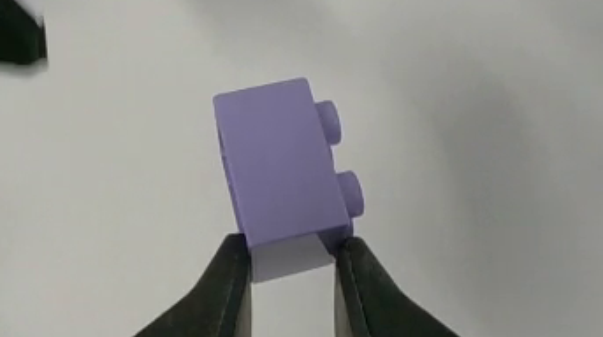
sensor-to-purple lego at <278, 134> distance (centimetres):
13.8
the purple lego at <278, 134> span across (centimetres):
2.0
